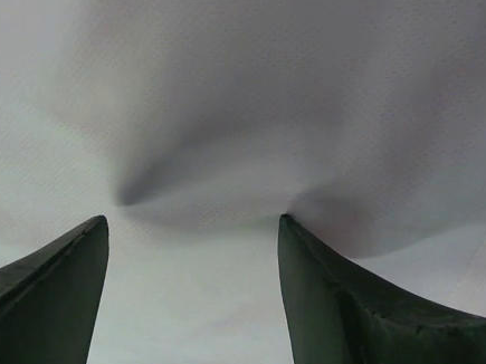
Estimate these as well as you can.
Is the cloth at [187, 74] within a radius of 3 centimetres around the gripper fingertips? True or false?

False.

